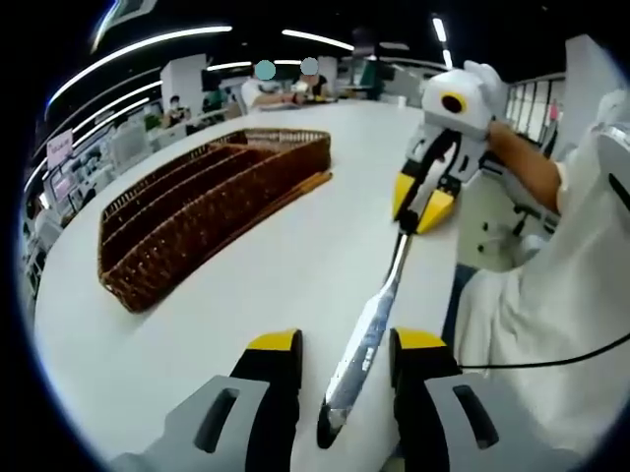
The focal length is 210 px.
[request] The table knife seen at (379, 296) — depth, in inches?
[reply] Roughly 6in.
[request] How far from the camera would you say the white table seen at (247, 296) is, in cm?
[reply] The camera is 14cm from the white table seen at (247, 296).
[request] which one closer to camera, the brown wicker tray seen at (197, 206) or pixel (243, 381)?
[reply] Pixel (243, 381), I think.
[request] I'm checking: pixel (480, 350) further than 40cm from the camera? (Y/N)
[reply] N
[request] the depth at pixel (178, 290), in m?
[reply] It's about 0.14m away.
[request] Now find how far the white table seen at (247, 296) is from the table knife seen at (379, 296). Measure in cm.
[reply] I get 10cm.
